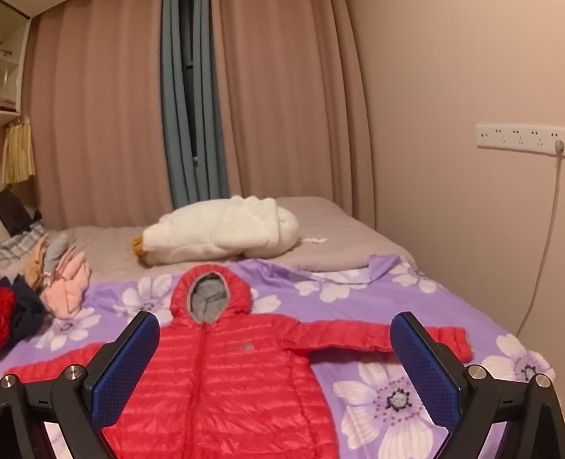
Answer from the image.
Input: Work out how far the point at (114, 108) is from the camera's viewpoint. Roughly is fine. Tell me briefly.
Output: In this image, the depth of the point at (114, 108) is roughly 49 in.
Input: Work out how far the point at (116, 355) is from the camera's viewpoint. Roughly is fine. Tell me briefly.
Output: In this image, the depth of the point at (116, 355) is roughly 3 in.
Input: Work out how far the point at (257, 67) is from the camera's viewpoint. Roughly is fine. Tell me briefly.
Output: In this image, the depth of the point at (257, 67) is roughly 52 in.
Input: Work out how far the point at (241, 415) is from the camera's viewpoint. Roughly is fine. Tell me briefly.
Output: In this image, the depth of the point at (241, 415) is roughly 13 in.
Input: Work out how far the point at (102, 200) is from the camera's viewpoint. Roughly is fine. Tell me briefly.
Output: In this image, the depth of the point at (102, 200) is roughly 53 in.
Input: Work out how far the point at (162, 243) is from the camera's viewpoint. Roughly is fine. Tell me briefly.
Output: In this image, the depth of the point at (162, 243) is roughly 32 in.
